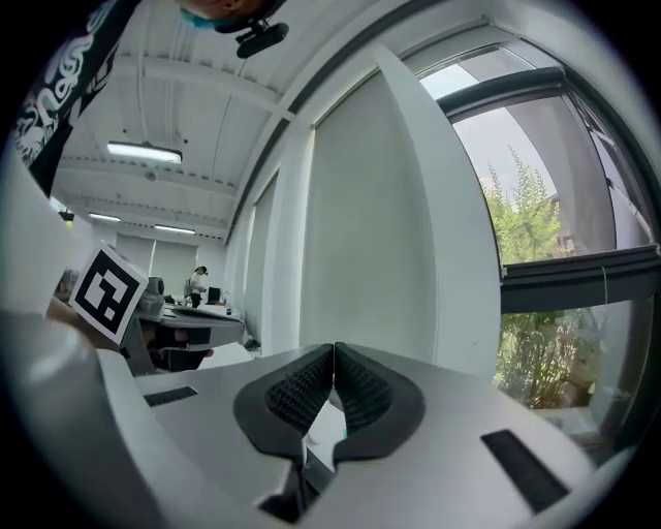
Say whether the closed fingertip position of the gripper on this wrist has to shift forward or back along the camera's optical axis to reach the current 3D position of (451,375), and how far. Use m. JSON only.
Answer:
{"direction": "back", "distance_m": 0.054}

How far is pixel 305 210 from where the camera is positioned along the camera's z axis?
3.672 feet

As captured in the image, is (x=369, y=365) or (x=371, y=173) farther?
(x=371, y=173)

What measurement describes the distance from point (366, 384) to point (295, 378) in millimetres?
36

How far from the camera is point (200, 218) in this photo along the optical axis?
11.546 feet

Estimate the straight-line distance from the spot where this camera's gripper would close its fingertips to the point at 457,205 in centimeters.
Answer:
30.9

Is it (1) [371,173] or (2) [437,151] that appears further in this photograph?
(1) [371,173]

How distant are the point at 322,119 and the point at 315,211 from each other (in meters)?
1.042

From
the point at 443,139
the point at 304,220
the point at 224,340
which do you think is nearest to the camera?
the point at 224,340

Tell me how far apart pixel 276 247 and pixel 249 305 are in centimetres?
156.5

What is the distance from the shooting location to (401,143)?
0.549m

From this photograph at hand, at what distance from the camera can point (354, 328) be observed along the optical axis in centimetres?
63.5

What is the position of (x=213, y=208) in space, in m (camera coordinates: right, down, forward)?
(-2.967, -1.416, 3.243)

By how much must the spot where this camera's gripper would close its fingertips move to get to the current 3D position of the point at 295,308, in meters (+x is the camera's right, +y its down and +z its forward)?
(-0.226, 0.234, 0.879)

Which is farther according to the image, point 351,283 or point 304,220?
point 304,220

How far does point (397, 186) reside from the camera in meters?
0.558

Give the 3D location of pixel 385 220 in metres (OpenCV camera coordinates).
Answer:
(0.214, -0.174, 0.586)

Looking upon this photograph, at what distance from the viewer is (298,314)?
3.245ft

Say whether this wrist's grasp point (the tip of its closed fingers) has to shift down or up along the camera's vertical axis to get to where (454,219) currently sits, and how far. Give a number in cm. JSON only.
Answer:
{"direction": "up", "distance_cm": 13.4}

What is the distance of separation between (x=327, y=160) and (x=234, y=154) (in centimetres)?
203.4

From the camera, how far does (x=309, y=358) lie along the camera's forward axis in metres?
0.083

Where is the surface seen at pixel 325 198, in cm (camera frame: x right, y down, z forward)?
(-3.6, -40.8, 92.6)

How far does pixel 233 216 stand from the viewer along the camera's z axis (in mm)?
3357

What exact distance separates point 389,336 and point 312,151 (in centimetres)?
150.5

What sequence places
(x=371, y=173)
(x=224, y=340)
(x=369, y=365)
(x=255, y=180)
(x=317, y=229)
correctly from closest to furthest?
(x=369, y=365)
(x=224, y=340)
(x=371, y=173)
(x=317, y=229)
(x=255, y=180)

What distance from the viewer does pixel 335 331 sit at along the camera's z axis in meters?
0.721

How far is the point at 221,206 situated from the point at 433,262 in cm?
431.2
